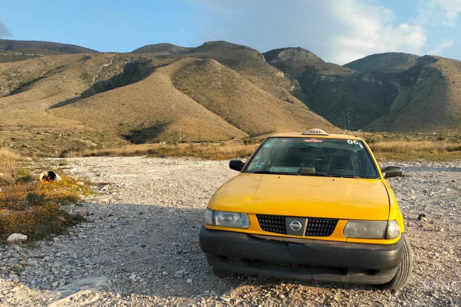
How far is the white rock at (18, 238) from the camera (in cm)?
429.7
